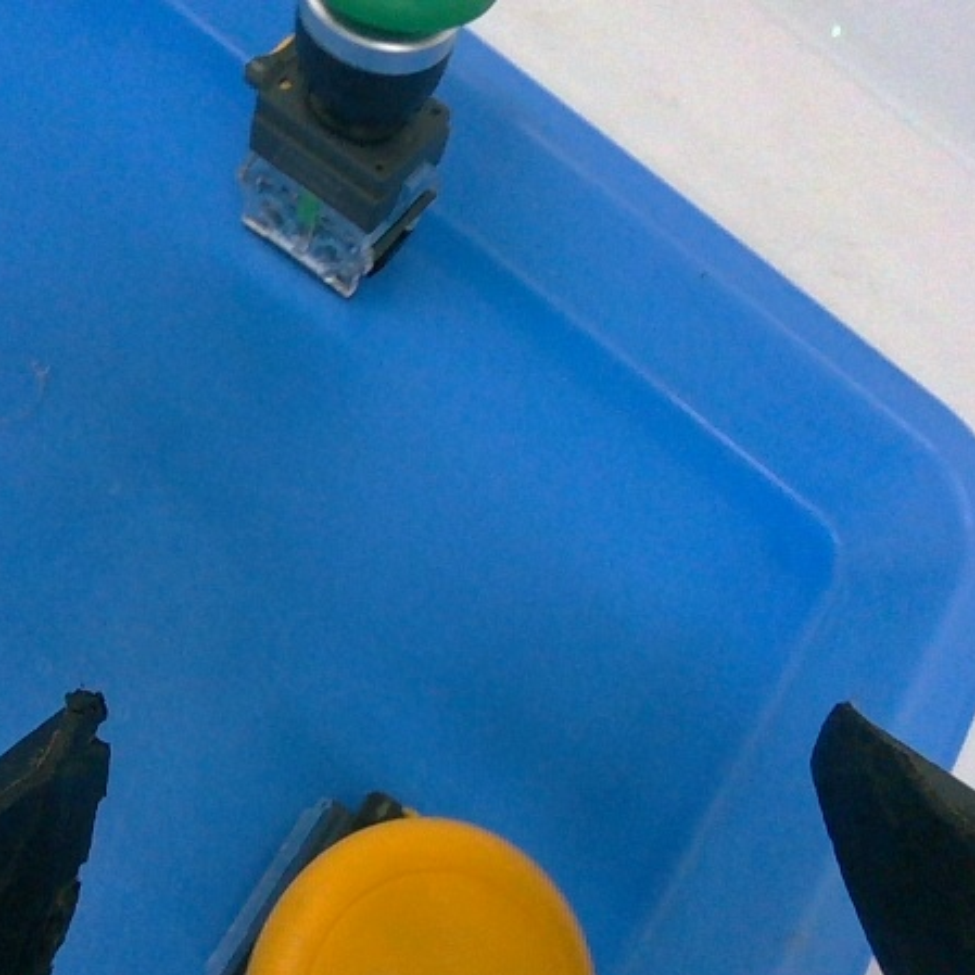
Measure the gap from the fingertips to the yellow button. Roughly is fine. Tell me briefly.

Estimated at 1 inch.

